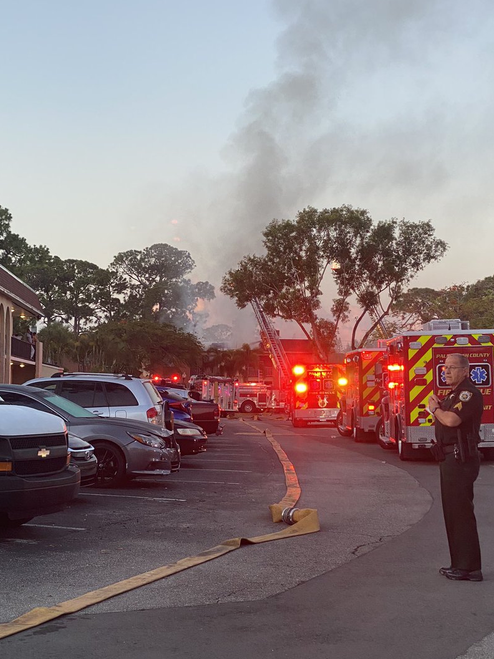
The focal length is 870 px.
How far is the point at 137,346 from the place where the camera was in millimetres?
67285

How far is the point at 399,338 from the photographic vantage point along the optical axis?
1900cm

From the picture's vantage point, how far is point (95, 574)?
713 cm

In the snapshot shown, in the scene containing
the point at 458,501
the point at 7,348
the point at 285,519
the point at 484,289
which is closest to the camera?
the point at 458,501

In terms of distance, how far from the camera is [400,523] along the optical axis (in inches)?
393

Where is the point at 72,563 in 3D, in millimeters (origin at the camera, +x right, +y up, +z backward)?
(-1510, -2026, -7604)

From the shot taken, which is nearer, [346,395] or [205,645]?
[205,645]

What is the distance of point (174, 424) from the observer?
702 inches

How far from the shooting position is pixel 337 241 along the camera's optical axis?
145ft

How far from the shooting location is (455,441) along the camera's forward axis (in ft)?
23.3

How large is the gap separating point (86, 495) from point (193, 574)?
566cm

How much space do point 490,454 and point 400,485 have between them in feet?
19.8

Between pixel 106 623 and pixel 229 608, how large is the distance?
35.0 inches

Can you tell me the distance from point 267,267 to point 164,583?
39.0 metres

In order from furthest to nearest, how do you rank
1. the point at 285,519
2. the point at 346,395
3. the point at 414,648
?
the point at 346,395 → the point at 285,519 → the point at 414,648

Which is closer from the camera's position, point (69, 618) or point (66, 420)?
point (69, 618)

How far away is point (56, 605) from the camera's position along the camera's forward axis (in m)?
6.03

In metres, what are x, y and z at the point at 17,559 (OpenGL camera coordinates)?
(-2.03, -2.04, -7.77)

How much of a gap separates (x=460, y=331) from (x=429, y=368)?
106 cm

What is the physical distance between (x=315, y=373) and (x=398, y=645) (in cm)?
2954

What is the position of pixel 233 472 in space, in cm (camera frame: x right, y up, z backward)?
(-25, -268, -1640)

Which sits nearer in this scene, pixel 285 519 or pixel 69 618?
pixel 69 618

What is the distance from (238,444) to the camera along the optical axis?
25.0 metres
